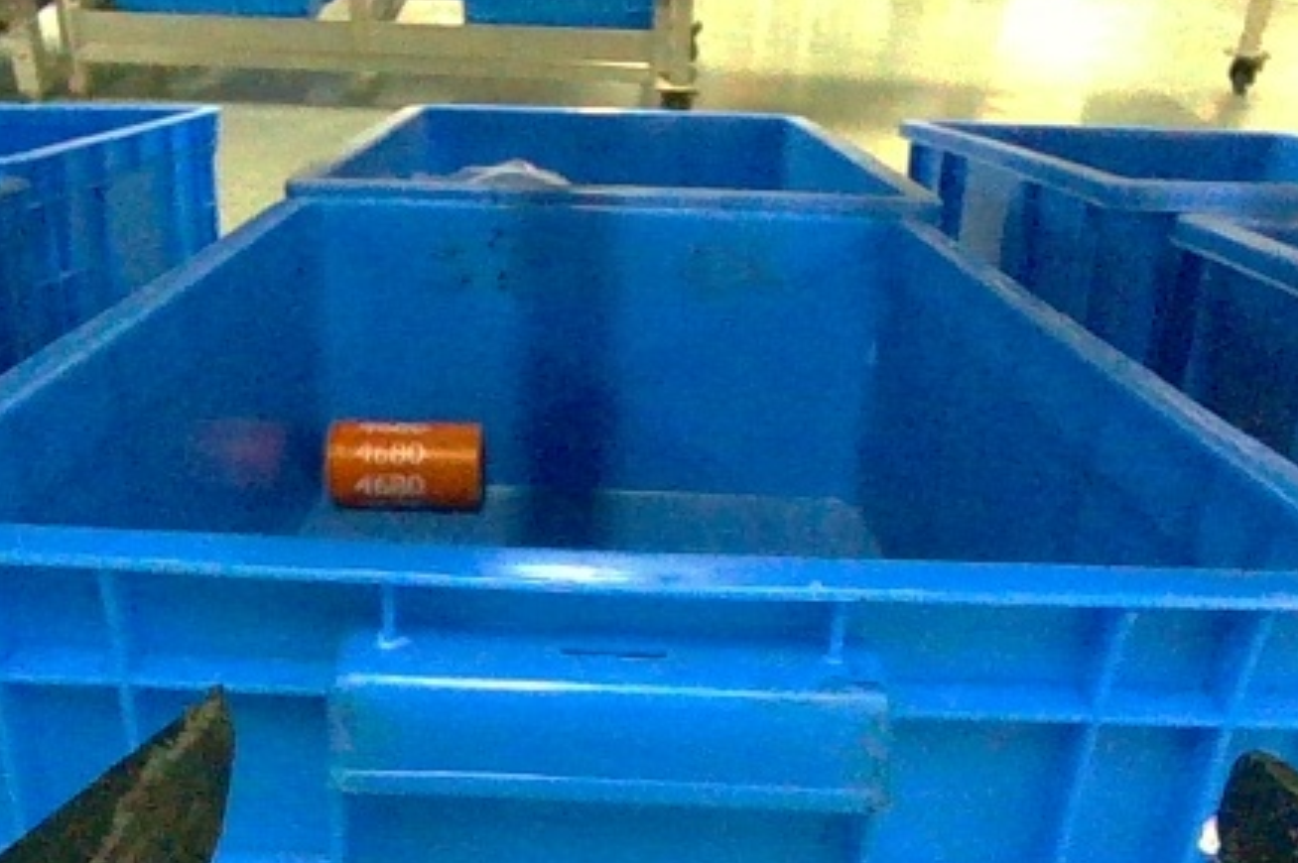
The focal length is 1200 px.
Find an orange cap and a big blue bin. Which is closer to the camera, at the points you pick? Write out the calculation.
Orange cap: pixel (382, 465), depth: about 60.7 cm
Big blue bin: pixel (745, 778), depth: about 22.3 cm
Compare the depths: 22.3 < 60.7
Answer: big blue bin
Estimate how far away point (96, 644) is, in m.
0.230
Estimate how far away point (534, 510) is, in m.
0.622
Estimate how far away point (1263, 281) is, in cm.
54.7
